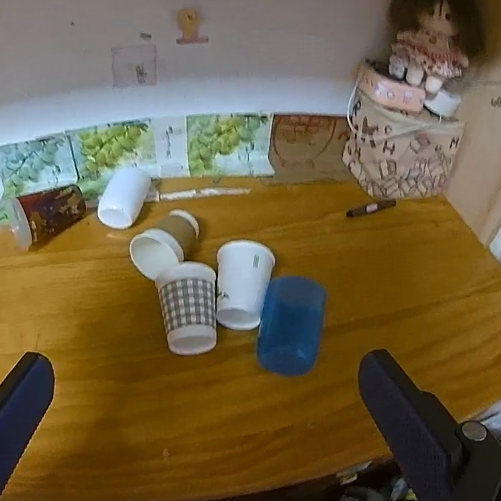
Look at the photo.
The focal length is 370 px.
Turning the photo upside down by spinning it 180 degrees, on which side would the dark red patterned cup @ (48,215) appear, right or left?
right
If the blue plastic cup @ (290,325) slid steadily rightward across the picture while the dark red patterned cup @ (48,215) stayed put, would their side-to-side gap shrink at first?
no
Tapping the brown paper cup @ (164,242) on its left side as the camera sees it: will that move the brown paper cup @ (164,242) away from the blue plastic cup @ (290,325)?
no
